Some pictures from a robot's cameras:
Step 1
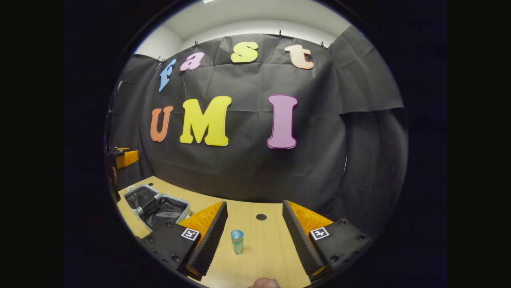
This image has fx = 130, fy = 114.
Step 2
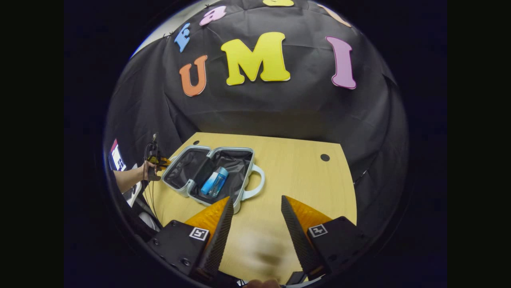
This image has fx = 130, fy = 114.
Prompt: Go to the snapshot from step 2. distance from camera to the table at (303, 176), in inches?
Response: 21 inches.

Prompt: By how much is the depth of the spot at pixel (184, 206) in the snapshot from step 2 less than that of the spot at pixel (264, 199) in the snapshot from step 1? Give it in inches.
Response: 12 inches.

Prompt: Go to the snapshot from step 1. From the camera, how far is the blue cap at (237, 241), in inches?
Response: 12 inches.

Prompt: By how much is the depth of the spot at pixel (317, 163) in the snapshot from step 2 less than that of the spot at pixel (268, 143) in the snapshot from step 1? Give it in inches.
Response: 5 inches.

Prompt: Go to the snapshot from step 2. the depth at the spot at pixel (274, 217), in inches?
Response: 16 inches.

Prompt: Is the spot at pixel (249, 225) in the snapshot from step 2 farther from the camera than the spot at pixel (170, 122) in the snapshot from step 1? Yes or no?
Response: No.

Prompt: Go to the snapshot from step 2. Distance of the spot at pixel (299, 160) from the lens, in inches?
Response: 24 inches.

